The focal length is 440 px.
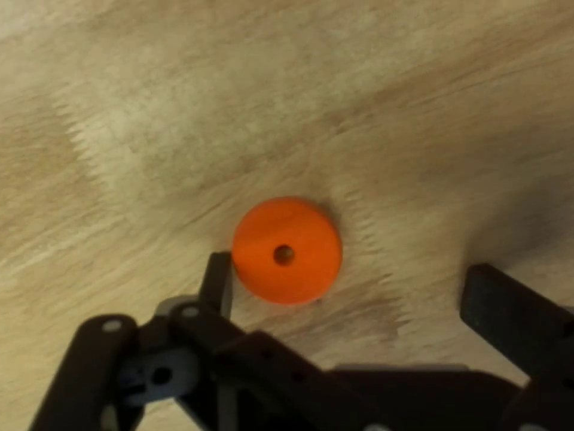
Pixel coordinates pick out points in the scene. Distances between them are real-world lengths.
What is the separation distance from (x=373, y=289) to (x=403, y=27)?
0.289 ft

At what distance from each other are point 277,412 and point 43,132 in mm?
127

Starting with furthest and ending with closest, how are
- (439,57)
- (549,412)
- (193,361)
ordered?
(439,57) → (193,361) → (549,412)

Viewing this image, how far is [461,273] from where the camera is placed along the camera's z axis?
0.518ft

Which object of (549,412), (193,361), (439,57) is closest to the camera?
(549,412)

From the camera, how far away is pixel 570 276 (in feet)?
0.514

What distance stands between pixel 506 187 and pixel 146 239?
126mm

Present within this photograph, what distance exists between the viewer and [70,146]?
0.496 feet

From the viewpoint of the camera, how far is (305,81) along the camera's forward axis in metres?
0.145

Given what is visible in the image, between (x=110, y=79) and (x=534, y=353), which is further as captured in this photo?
(x=110, y=79)

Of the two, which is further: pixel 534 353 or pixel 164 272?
pixel 164 272

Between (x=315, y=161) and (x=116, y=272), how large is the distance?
0.084 metres

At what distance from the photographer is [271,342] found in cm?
9.4

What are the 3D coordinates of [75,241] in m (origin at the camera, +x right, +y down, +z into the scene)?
(-0.078, 0.010, 0.158)

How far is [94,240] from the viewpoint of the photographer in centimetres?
15.8

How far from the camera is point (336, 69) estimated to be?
144mm

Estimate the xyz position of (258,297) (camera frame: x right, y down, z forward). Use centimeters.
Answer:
(-1.1, 3.0, 16.1)

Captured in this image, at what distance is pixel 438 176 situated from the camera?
0.151m

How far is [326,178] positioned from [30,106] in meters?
0.106

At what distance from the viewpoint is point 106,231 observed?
0.516ft

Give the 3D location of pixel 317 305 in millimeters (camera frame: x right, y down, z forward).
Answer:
(11, 33, 161)

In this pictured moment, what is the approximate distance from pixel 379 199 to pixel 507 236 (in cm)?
4.6

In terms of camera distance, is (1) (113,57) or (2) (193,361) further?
(1) (113,57)
